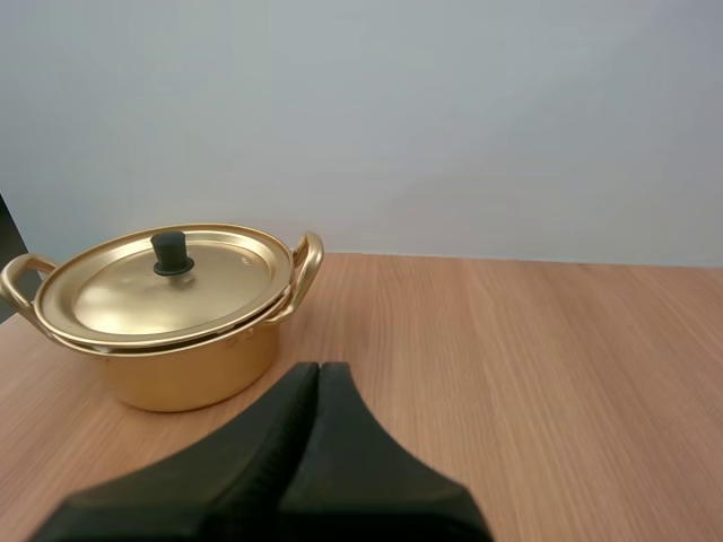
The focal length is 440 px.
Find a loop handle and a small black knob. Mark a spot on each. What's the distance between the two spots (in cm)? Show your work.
Loop handle: at (307, 260), depth ≈ 30.2 cm
Small black knob: at (171, 252), depth ≈ 29.1 cm
Offset in the image plane ≈ 8.9 cm
Depth offset = 30.2 − 29.1 = 1.1 cm
Distance = √(offset in the image plane² + depth offset²) = √(8.9² + 1.1²) = 9.0 cm
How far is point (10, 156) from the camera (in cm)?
47.8
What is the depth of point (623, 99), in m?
0.404
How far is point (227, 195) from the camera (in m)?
0.485
